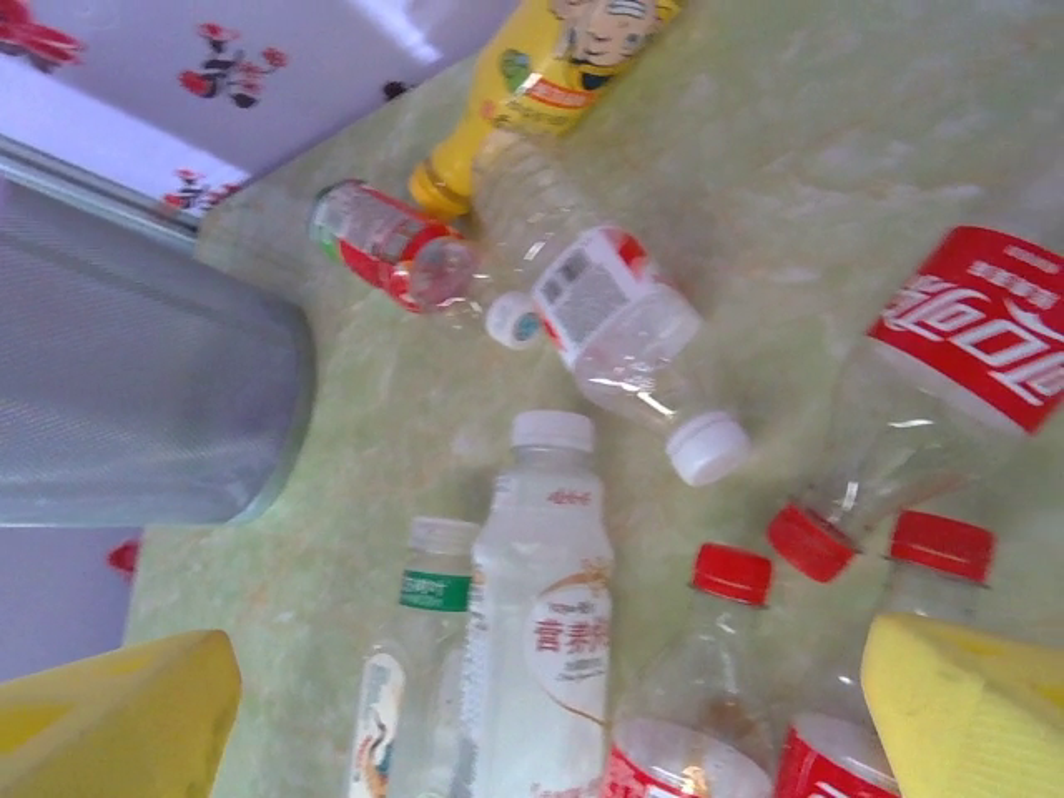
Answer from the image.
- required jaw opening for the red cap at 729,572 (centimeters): 2
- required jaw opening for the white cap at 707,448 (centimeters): 3
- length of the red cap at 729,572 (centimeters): 3
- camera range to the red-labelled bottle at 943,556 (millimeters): 211
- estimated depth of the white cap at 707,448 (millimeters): 264
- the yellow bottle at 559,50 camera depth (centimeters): 34
